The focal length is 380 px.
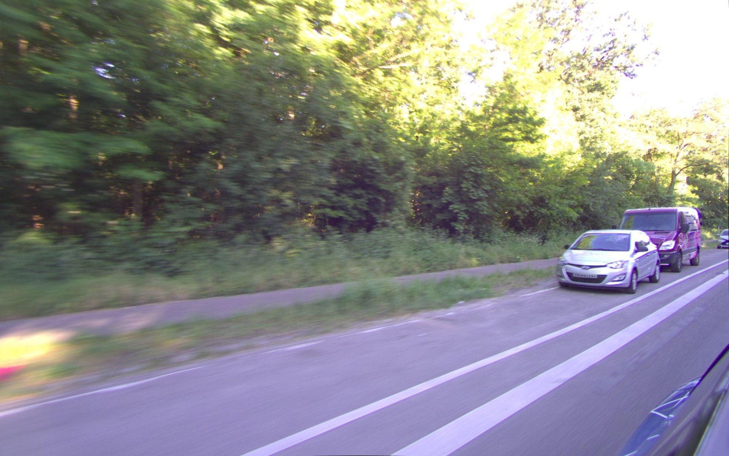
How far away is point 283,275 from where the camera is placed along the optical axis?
371 inches

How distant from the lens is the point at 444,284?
9370mm

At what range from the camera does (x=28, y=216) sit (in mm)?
9435

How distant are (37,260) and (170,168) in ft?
12.6

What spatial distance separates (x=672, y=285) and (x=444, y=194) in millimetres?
8864

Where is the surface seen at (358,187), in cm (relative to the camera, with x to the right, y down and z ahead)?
(-3, -122, 1336)

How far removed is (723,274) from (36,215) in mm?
19738

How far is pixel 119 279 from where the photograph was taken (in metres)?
7.37

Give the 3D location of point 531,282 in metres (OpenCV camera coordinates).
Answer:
(4.79, 1.59, 10.49)

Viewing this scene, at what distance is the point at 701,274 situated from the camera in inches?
464

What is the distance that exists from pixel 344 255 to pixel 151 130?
18.8ft

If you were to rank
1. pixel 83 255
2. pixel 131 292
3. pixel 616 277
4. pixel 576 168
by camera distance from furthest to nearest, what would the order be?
pixel 576 168 → pixel 616 277 → pixel 83 255 → pixel 131 292

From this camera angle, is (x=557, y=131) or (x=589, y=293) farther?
(x=557, y=131)

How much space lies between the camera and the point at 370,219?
16.4 metres

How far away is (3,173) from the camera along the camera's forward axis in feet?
25.2

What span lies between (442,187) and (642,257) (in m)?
10.0

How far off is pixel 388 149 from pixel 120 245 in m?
9.07

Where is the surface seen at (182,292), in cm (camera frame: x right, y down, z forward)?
(-368, 137, 785)

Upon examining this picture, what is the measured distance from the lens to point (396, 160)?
14274mm

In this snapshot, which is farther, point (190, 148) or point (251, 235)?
point (190, 148)

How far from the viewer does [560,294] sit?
8629mm

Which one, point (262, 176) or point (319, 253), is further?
point (319, 253)

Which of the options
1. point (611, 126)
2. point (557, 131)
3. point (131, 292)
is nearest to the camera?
point (131, 292)
